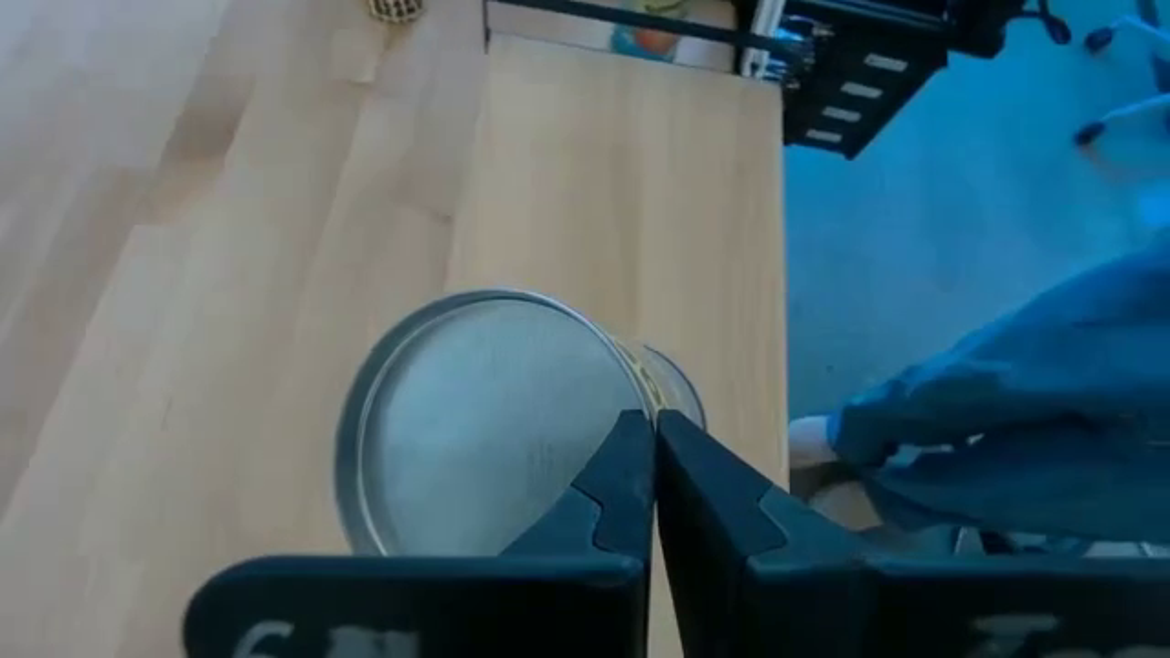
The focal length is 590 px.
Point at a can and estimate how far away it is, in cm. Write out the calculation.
Pixel: (498, 382)
Opposite edges: (339, 505), (611, 336)
Apparent size = √((611 - 339)² + (505 - 336)²) = 320 px
True size ≈ 6.6 cm
Distance = focal length × true size / apparent size = 590 × 6.6 / 320 = 12.2 cm
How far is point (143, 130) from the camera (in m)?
0.483
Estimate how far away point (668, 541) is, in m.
0.089
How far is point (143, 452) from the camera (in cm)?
41.0
